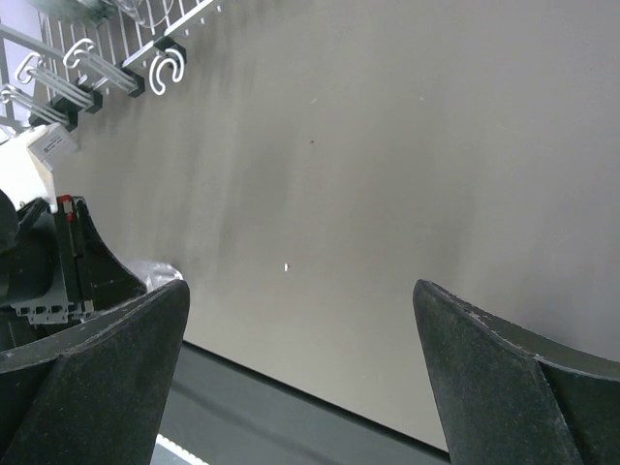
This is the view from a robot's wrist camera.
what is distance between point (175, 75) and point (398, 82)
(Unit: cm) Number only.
22.4
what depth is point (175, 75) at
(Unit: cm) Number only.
38.6
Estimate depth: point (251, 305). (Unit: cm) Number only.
41.7
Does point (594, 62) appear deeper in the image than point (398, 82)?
no
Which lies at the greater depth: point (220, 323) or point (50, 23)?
point (50, 23)
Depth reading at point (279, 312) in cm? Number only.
40.0
